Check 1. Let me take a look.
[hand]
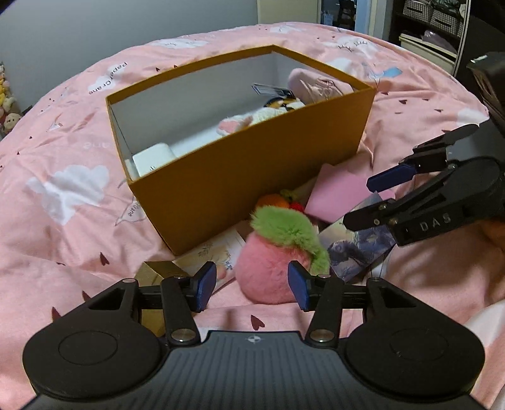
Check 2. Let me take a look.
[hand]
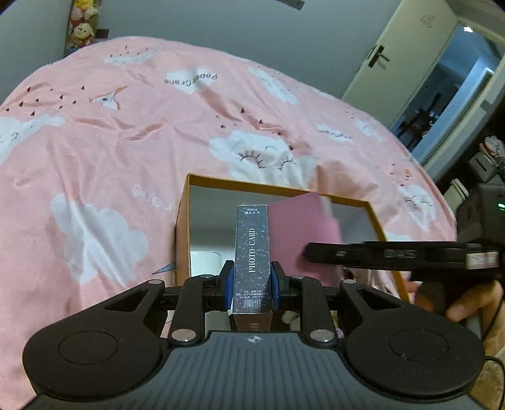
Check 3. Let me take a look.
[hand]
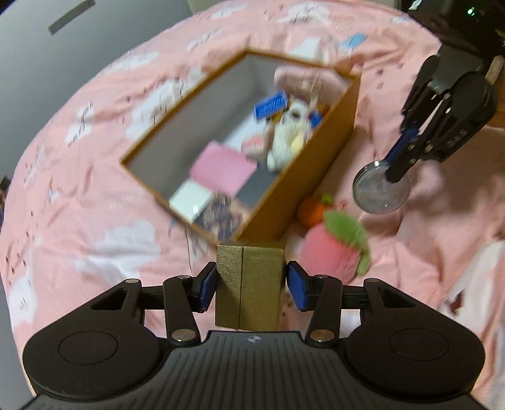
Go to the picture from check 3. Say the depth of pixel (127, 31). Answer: Around 133.1 cm.
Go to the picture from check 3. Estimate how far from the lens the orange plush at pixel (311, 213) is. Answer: Around 28.8 cm.
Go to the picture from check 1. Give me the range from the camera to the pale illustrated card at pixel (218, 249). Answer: Around 23.9 cm.
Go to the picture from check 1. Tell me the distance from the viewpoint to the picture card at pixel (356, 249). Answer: Around 20.6 cm.
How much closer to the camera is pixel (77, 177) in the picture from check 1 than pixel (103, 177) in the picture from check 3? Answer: 13.8 cm.
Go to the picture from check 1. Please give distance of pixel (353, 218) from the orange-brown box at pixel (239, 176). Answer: Around 10.8 cm.
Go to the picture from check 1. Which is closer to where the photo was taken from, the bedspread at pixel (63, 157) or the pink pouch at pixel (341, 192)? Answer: The pink pouch.
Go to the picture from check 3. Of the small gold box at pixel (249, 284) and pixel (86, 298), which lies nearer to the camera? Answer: The small gold box at pixel (249, 284).
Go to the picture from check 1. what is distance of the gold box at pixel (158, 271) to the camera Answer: Around 17.7 cm.
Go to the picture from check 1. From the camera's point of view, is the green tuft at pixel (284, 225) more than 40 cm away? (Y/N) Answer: N.
